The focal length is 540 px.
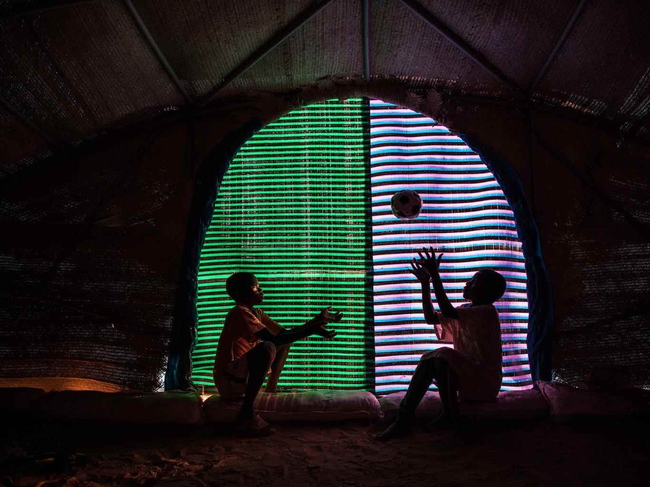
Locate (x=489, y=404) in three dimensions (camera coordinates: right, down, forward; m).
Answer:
(1.09, 1.07, 3.55)

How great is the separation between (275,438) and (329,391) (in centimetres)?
69

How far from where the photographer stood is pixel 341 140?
14.8 feet

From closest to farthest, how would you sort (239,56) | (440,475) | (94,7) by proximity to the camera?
(440,475) → (94,7) → (239,56)

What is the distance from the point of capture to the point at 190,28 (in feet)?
12.4

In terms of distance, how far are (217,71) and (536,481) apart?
3543 millimetres

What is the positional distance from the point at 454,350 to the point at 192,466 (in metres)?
1.74

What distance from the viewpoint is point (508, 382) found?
411cm

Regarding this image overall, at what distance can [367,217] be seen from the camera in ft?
14.4

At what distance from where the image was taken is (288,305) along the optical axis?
172 inches

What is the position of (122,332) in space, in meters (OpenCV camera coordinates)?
(-1.58, 0.69, 4.27)

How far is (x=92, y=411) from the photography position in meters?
3.61

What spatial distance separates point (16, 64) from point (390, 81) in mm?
2718

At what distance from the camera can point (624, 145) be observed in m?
4.10

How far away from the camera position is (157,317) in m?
4.28

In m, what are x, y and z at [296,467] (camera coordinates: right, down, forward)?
(-0.15, 1.19, 2.87)

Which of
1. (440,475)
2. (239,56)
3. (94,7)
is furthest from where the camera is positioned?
(239,56)

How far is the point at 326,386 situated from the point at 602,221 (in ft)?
8.15

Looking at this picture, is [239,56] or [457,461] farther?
[239,56]

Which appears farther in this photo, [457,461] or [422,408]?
[422,408]

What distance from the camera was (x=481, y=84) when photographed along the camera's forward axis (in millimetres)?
4352

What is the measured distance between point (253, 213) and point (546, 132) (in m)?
2.47

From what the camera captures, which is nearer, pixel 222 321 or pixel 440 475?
pixel 440 475
